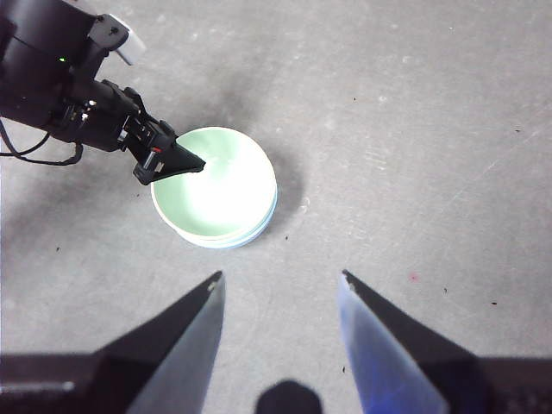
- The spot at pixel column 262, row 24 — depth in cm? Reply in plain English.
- 65.1 centimetres.
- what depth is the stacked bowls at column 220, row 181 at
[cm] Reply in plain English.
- Looks like 50.0 centimetres.
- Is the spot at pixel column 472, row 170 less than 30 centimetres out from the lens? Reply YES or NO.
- NO
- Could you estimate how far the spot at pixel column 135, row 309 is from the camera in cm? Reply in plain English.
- I'd say 46.7 centimetres.
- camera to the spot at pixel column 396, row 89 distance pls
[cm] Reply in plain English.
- That's 57.2 centimetres.
